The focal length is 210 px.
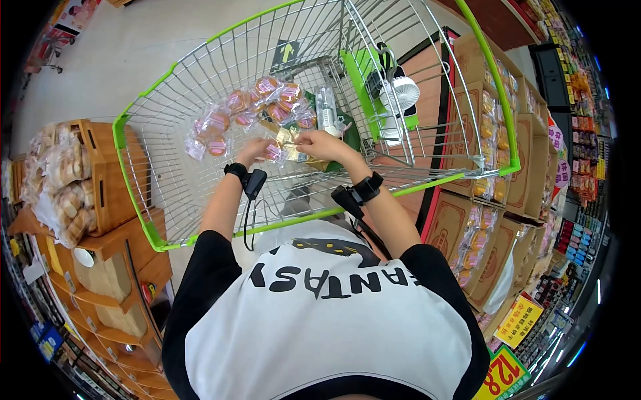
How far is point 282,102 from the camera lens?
0.69 meters

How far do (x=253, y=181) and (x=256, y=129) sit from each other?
0.36 meters

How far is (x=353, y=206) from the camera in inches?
14.75

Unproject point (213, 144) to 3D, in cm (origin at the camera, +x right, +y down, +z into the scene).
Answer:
(-36.1, -17.2, 68.8)

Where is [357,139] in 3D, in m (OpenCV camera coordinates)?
(0.184, -0.200, 0.776)

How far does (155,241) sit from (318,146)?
0.51 m

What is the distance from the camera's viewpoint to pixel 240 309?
0.17 meters

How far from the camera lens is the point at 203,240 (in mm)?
309

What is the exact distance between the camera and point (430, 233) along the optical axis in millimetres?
645

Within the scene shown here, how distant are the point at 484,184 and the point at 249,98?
33.56 inches

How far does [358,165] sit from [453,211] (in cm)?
45.3

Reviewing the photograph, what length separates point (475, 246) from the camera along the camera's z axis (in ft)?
1.84

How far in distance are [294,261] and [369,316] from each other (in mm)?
110

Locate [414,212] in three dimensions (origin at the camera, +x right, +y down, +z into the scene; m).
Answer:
(0.389, 0.084, 0.694)

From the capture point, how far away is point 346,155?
0.34m

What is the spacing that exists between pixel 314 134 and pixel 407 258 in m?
0.28

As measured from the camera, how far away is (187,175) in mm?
707

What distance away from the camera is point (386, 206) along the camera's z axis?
0.33 m
